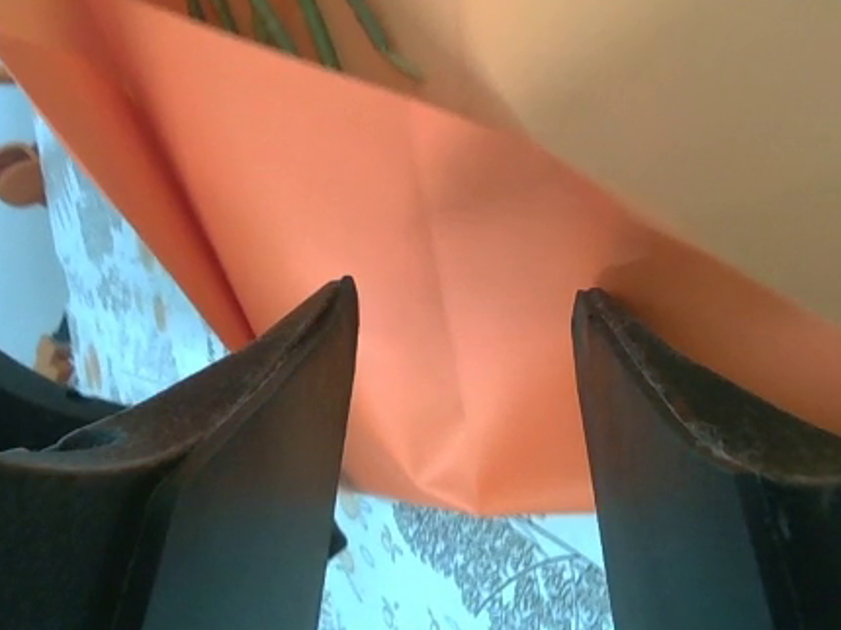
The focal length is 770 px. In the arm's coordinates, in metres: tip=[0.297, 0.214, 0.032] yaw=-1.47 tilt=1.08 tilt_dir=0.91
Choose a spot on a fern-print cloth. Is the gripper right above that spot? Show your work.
Fern-print cloth: at (437, 595)
Where the gripper would land: (518, 292)
Offset right in the picture ≈ -0.044 m
Offset up in the picture ≈ -0.104 m
Picture right, in the arm's axes = (cos(yaw), sin(yaw)) = (cos(-1.47), sin(-1.47)) = (0.101, -0.995)
Picture up, in the arm's axes = (-sin(yaw), cos(yaw)) = (0.995, 0.101)
Move = offset right × picture right + offset up × picture up = -0.044 × (0.101, -0.995) + (-0.104) × (0.995, 0.101) = (-0.108, 0.033) m
New position = tip + move = (0.297, 0.214) + (-0.108, 0.033) = (0.189, 0.247) m
Distance to move = √((-0.108)² + 0.033²) = 0.113 m
Lined up (within 0.02 m)? 0.113 ≥ 0.02, so no
